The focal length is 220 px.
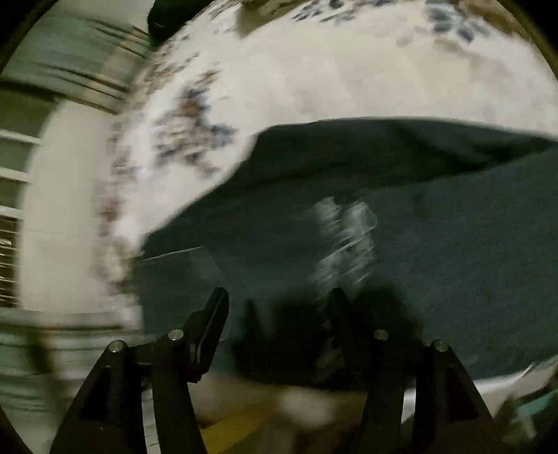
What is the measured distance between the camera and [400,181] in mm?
109

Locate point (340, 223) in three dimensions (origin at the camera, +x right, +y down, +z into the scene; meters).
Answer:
(0.037, -0.009, 0.124)

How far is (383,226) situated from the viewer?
112 mm

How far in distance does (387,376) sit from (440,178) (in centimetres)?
11.1

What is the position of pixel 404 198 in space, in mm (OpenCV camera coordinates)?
(73, -23, 107)

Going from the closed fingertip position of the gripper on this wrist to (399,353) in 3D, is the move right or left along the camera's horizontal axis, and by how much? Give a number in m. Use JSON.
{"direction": "right", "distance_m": 0.042}

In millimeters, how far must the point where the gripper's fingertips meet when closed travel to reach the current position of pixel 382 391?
89

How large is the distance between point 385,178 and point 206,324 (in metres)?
0.122

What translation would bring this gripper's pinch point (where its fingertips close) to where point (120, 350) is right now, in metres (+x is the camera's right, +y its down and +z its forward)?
(-0.060, 0.005, -0.074)

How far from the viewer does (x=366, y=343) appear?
2.64 inches

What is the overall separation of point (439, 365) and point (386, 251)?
0.234ft

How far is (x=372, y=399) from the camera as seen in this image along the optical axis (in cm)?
4.4

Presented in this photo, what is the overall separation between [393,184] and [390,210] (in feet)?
0.051

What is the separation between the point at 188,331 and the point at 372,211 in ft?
0.369

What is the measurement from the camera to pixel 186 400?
0.045 meters

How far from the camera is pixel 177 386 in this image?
0.158ft

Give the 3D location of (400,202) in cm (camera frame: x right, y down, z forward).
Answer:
(7.1, -2.1, 10.8)

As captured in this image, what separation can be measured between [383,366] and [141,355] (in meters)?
0.086

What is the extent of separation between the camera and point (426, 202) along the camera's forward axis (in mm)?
101

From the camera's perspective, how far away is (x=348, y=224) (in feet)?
0.399

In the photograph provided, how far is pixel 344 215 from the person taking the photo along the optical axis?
0.404ft
